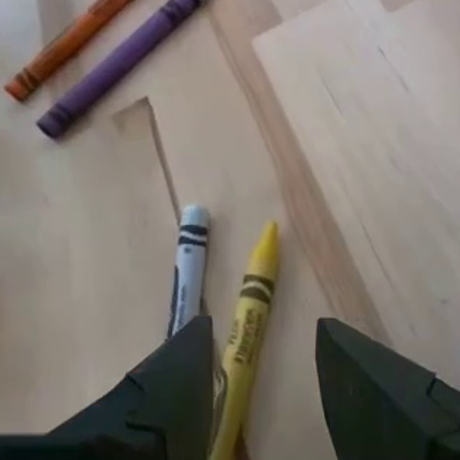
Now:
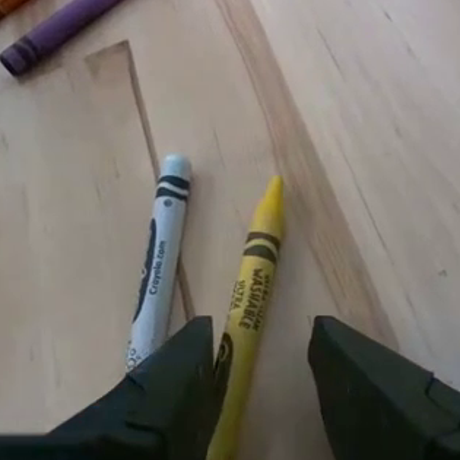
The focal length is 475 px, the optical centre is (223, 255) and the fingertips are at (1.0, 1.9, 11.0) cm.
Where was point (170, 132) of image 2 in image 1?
[189, 180]
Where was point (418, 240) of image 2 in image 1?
[418, 268]
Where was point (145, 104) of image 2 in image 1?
[166, 155]
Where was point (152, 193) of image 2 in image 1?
[175, 239]
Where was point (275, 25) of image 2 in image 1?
[277, 70]
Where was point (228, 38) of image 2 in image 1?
[235, 86]
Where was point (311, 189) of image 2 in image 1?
[316, 223]
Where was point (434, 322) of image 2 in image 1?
[436, 344]
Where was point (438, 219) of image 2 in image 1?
[437, 247]
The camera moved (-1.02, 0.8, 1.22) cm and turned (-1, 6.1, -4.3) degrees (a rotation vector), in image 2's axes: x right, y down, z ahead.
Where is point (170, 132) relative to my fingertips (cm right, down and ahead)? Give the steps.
Match in image 1: (189, 180)
Lens distortion: small
Corrected for the turn = (189, 180) rotated by (1, -6.1, 4.3) degrees = (144, 166)
Shift in y = 166 - 132 = 34 px
Pixels from centre = 166 - 255 = -89 px
Depth = (focal length × move down - pixels from centre × move ahead) / shift = (475 × 0.8 - (-89) × 1.22) / 34 = (380 - (-108.58)) / 34 = 488.58 / 34 = 14.4 cm
Right of the camera = (x - centre x) × depth / focal length = (170 - 223) × 14.4 / 475 = -1.6 cm
Down from the camera = (y - centre y) × depth / focal length = (132 - 255) × 14.4 / 475 = -3.7 cm
Offset = (right, down, depth) - fingertips = (-1.6, -3.7, 14.4) - (1.0, 1.9, 11.0) = (-2.6, -5.6, 3.4) cm
Would the fingertips close on that exact spot? no
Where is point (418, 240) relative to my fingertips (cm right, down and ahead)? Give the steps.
Match in image 1: (418, 268)
Lens distortion: small
Corrected for the turn = (418, 268) rotated by (1, -6.1, 4.3) degrees = (360, 272)
Shift in x = 360 - 418 = -58 px
Pixels from centre = 360 - 223 = 137 px
Depth = (focal length × move right - pixels from centre × move ahead) / shift = (475 × (-1.02) - 137 × 1.22) / (-58) = (-484.5 - 167.14) / (-58) = -651.64 / (-58) = 11.2 cm
Right of the camera = (x - centre x) × depth / focal length = (418 - 223) × 11.2 / 475 = 4.6 cm
Down from the camera = (y - centre y) × depth / focal length = (240 - 255) × 11.2 / 475 = -0.4 cm
Offset = (right, down, depth) - fingertips = (4.6, -0.4, 11.2) - (1.0, 1.9, 11.0) = (3.6, -2.3, 0.2) cm
Would the fingertips close on that exact spot? no
